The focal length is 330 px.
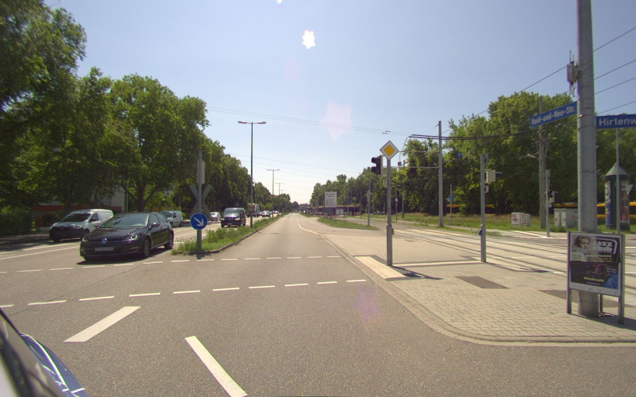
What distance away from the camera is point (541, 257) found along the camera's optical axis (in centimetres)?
1212

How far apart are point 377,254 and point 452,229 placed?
20777 mm

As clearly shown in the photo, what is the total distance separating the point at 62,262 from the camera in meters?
9.58

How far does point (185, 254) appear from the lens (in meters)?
11.2

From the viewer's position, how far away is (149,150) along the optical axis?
42663 millimetres

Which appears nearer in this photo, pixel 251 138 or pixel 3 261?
pixel 3 261

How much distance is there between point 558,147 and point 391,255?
42.4m

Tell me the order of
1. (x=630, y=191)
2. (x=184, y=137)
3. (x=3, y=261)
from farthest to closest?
(x=184, y=137) > (x=630, y=191) > (x=3, y=261)

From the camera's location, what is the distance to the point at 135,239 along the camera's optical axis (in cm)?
1055

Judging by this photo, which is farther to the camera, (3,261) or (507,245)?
(507,245)

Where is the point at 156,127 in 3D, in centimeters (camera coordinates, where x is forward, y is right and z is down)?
(4097, -1943, -845)

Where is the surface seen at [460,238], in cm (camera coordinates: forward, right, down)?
(2052, 915, 250)

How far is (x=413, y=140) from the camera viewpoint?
172 feet

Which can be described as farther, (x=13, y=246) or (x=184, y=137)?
(x=184, y=137)

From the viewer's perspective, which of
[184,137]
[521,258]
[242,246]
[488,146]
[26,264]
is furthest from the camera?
[488,146]

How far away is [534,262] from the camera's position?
10900 mm

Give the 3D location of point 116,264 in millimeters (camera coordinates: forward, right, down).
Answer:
(8821, -5237, 1752)

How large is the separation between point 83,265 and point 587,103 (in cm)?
1146

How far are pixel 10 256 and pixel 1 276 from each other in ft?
16.7

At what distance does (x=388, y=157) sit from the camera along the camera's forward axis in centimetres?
947

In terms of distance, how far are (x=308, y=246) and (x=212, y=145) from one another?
41.7m

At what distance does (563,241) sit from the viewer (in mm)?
18553

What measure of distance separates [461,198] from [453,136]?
1220 centimetres
